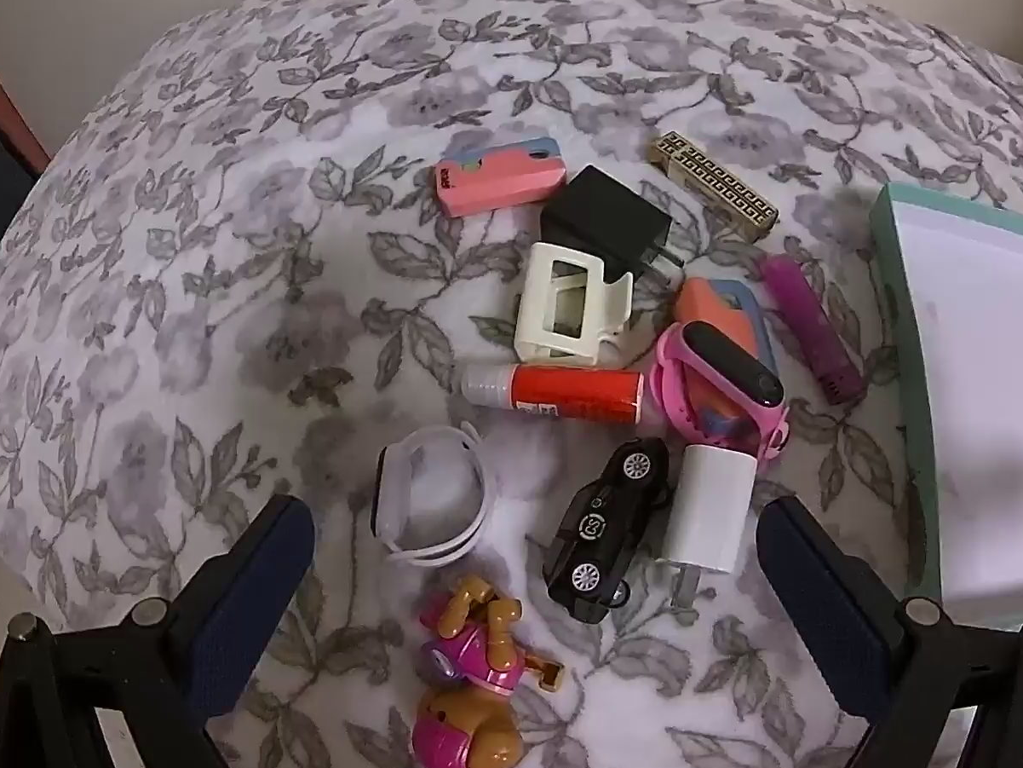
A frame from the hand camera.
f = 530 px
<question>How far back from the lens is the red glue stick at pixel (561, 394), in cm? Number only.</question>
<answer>21.1</answer>
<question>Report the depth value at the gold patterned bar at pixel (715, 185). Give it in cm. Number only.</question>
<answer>26.2</answer>
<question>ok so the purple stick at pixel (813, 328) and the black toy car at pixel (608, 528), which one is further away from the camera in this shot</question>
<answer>purple stick</answer>
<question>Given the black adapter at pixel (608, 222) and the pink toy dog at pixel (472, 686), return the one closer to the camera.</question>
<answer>pink toy dog</answer>
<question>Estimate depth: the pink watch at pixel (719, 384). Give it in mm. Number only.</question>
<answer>182</answer>
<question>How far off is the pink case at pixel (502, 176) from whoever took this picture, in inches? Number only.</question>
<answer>10.6</answer>
